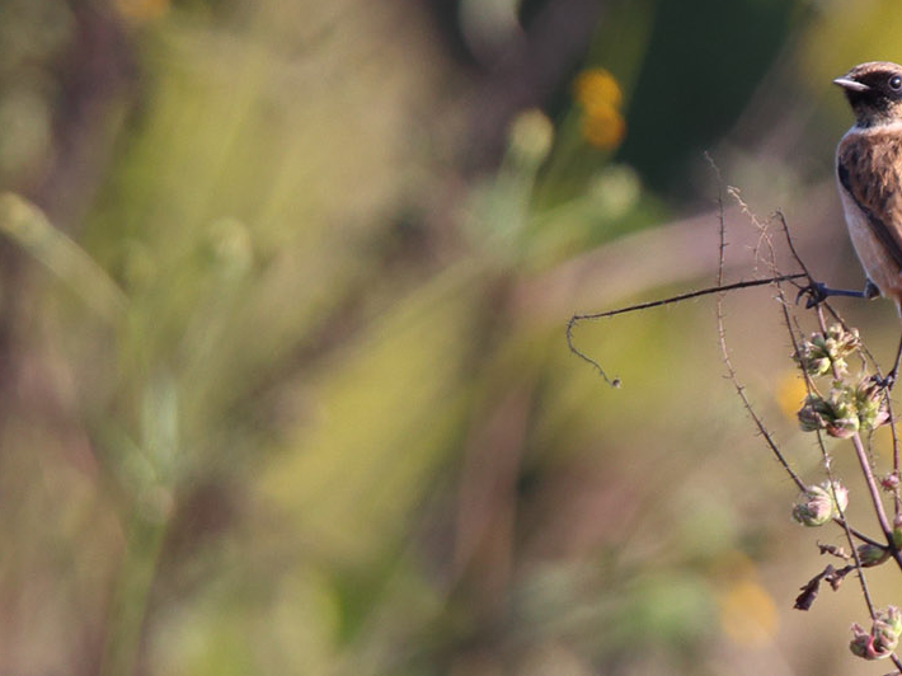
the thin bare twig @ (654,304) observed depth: 0.764m
